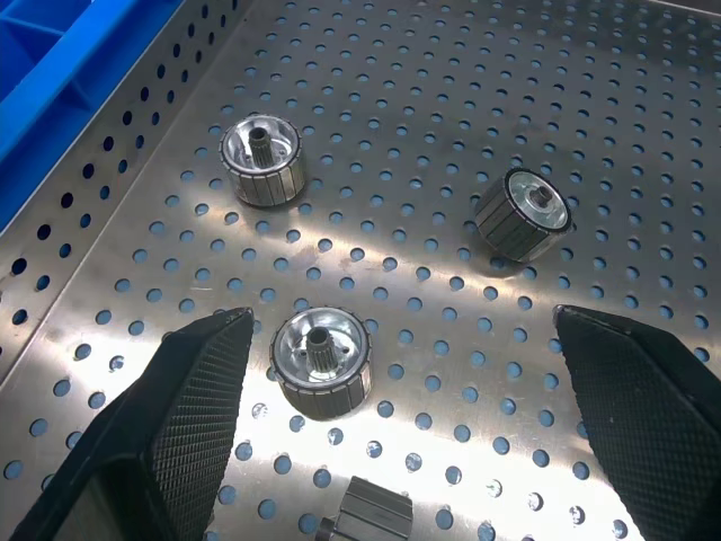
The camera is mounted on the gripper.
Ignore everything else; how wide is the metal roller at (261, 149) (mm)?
I'd put it at 35 mm.
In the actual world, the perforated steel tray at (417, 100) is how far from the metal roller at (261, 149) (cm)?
The distance is about 10.9 cm.
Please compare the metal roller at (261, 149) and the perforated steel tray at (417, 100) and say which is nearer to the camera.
the metal roller
